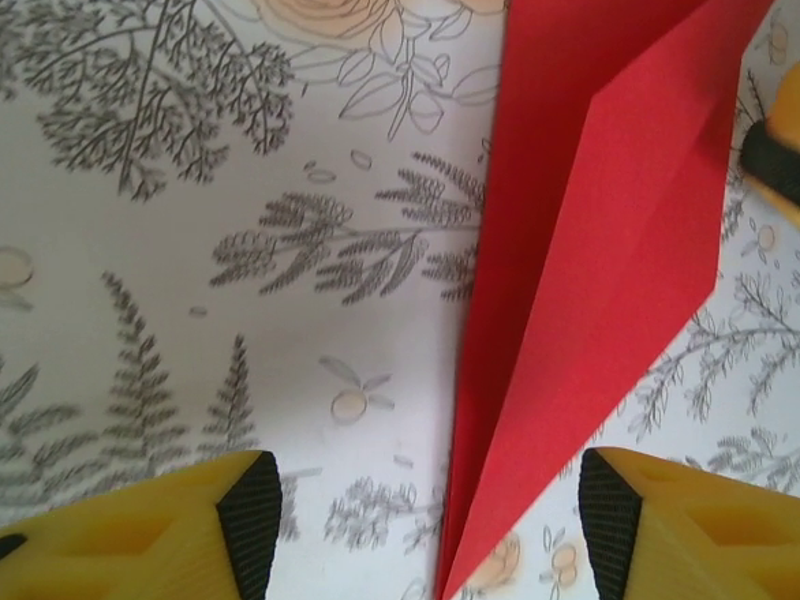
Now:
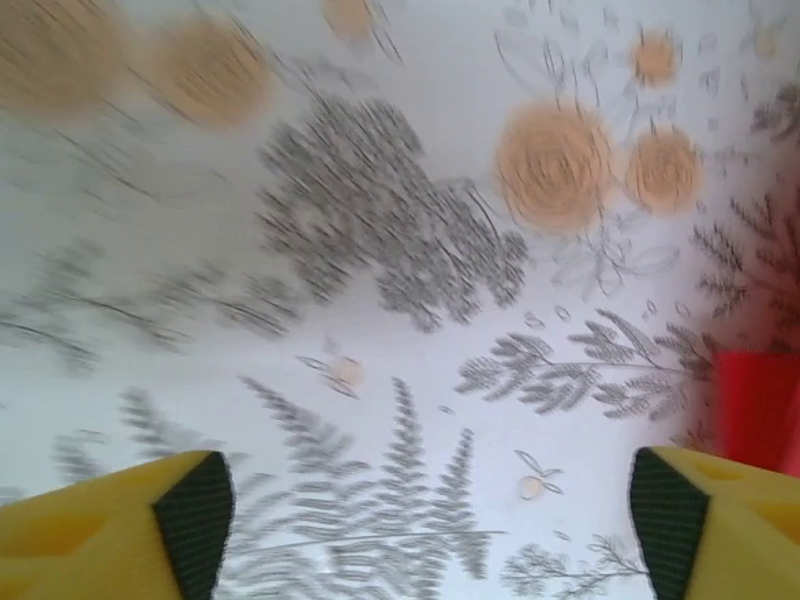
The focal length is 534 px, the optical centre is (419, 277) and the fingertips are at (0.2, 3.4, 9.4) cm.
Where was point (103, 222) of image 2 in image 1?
out of view
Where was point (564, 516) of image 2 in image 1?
[402, 435]
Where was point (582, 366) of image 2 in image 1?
[400, 233]
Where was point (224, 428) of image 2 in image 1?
out of view
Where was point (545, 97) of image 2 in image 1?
out of view
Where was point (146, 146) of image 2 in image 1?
out of view
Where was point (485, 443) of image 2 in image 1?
[269, 354]
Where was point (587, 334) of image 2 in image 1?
[403, 189]
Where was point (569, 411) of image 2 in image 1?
[390, 296]
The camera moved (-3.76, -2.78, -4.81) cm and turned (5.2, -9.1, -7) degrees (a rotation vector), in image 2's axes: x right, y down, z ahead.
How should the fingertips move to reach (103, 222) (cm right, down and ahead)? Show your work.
In image 1: out of view, so can't triangulate
Depth ≈ 13.7 cm
Right of the camera = (x - centre x) * depth / focal length = (103 - 419) * 13.7 / 534 = -8.1 cm
Down from the camera = (y - centre y) * depth / focal length = (222 - 277) * 13.7 / 534 = -1.4 cm
From the fingertips = (right, down, depth) - fingertips = (-8.1, -1.4, 13.7) - (0.2, 3.4, 9.4) = (-8.3, -4.8, 4.3) cm
Between the fingers? no
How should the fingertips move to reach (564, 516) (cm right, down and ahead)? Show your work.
In image 1: (402, 435)
Lens distortion: small
Without the rotation = (402, 435) rotated by (-5.2, 9.1, 7) degrees = (465, 492)
Disparity in x = 465 - 564 = -99 px
Pixels from centre = 465 - 419 = 46 px
Depth = (focal length * move right - pixels from centre * move ahead) / disparity = (534 * (-3.76) - 46 * (-4.81)) / (-99) = (-2007.84 - (-221.26)) / (-99) = -1786.58 / (-99) = 18.0 cm
Right of the camera = (x - centre x) * depth / focal length = (564 - 419) * 18.0 / 534 = 4.9 cm
Down from the camera = (y - centre y) * depth / focal length = (516 - 277) * 18.0 / 534 = 8.1 cm
From the fingertips = (right, down, depth) - fingertips = (4.9, 8.1, 18.0) - (0.2, 3.4, 9.4) = (4.7, 4.7, 8.6) cm
Between the fingers? no
